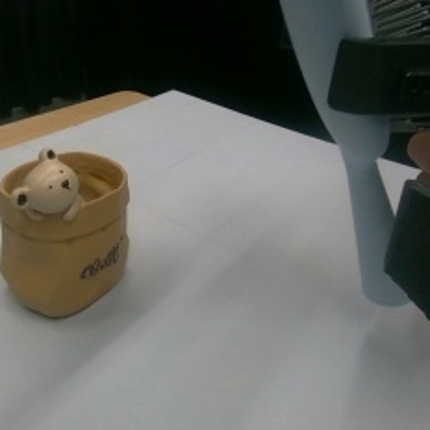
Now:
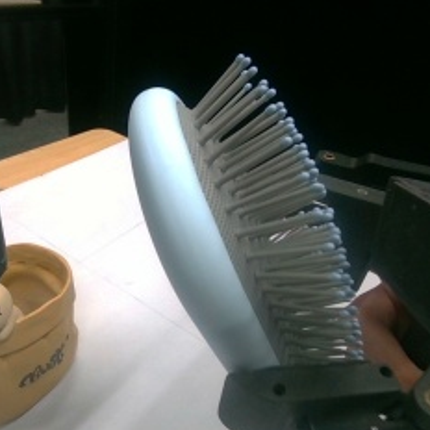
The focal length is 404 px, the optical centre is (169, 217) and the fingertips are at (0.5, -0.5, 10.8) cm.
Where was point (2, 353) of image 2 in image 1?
[67, 236]
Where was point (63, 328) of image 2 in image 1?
[119, 227]
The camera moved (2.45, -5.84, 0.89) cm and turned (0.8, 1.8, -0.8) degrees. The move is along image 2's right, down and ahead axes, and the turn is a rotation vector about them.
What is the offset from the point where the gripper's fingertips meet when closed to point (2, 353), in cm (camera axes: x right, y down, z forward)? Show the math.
In image 1: (67, 236)
Lens distortion: small
With the camera's turn undone = (67, 236) rotated by (-0.8, -1.8, 0.8) degrees = (53, 240)
Disparity in y = 240 - 353 = -113 px
Pixels from centre = 240 - 217 = 23 px
Depth = (focal length * move down - pixels from centre * move ahead) / disparity = (404 * (-5.84) - 23 * 0.89) / (-113) = (-2359.36 - 20.47) / (-113) = -2379.83 / (-113) = 21.1 cm
Right of the camera = (x - centre x) * depth / focal length = (2 - 169) * 21.1 / 404 = -8.7 cm
Down from the camera = (y - centre y) * depth / focal length = (353 - 217) * 21.1 / 404 = 7.1 cm
Offset = (right, down, depth) - fingertips = (-8.7, 7.1, 21.1) - (0.5, -0.5, 10.8) = (-9.2, 7.6, 10.3) cm
Between the fingers? no
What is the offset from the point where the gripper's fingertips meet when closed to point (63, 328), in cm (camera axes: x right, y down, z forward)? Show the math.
In image 1: (119, 227)
Lens distortion: small
With the camera's turn undone = (119, 227) rotated by (-0.8, -1.8, 0.8) degrees = (106, 232)
Disparity in y = 232 - 328 = -96 px
Pixels from centre = 232 - 217 = 15 px
Depth = (focal length * move down - pixels from centre * move ahead) / disparity = (404 * (-5.84) - 15 * 0.89) / (-96) = (-2359.36 - 13.35) / (-96) = -2372.71 / (-96) = 24.7 cm
Right of the camera = (x - centre x) * depth / focal length = (63 - 169) * 24.7 / 404 = -6.5 cm
Down from the camera = (y - centre y) * depth / focal length = (328 - 217) * 24.7 / 404 = 6.8 cm
Offset = (right, down, depth) - fingertips = (-6.5, 6.8, 24.7) - (0.5, -0.5, 10.8) = (-7.0, 7.3, 13.9) cm
Between the fingers? no
